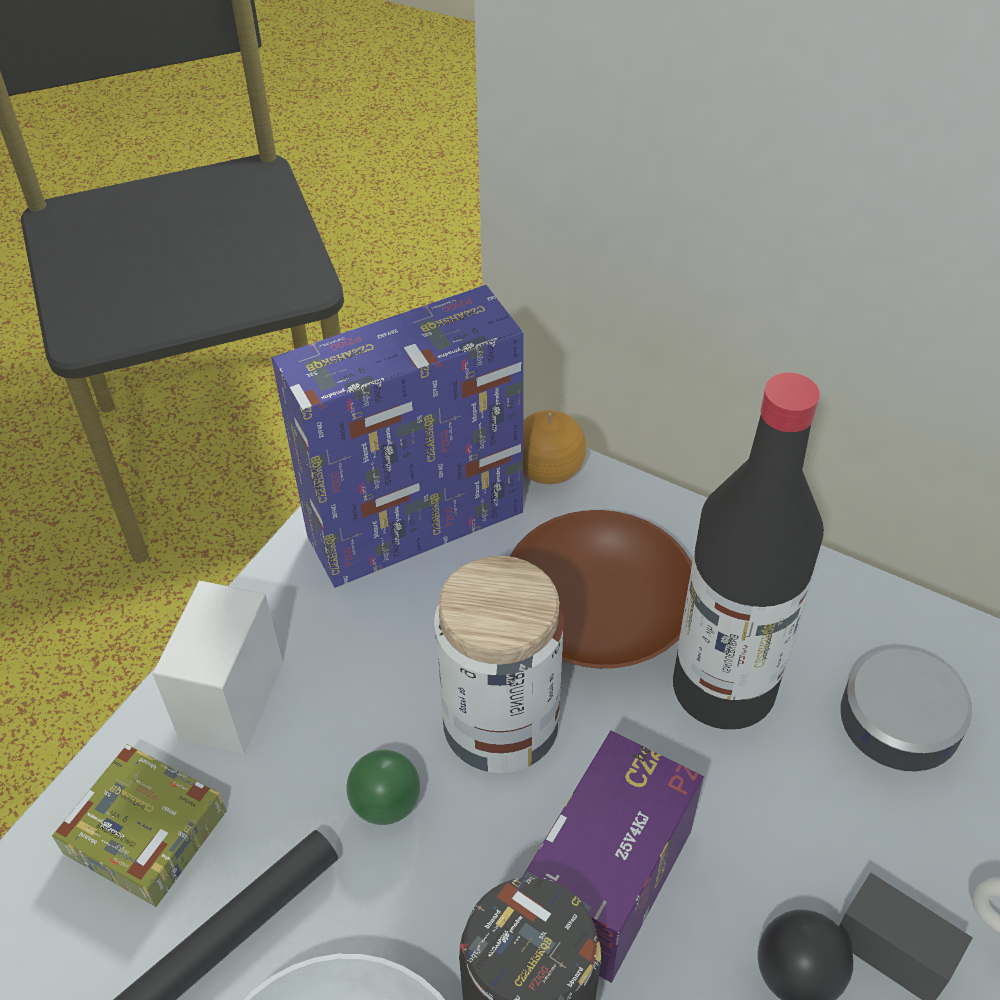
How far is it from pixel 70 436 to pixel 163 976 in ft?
5.673

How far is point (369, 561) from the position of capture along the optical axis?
0.988 m

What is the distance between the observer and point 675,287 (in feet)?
3.588

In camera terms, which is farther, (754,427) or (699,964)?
(754,427)

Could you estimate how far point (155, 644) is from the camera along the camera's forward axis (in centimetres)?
204.3

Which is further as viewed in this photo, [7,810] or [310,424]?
[7,810]

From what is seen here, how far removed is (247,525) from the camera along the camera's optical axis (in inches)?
86.69

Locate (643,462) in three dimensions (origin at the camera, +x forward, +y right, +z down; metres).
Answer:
(1.273, 0.144, -0.038)

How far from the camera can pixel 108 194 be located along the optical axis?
206.1 centimetres

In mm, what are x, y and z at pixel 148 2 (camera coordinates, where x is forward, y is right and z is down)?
(1867, -517, -732)

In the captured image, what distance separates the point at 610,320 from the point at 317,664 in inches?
16.95

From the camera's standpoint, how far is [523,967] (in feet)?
2.193

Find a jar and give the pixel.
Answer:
(499, 663)

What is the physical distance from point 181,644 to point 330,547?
14.6 centimetres

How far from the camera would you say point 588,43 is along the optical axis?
3.189 ft

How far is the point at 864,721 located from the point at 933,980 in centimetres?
17.7

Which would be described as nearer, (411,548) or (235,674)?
(235,674)

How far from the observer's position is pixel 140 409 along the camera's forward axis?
238.8cm
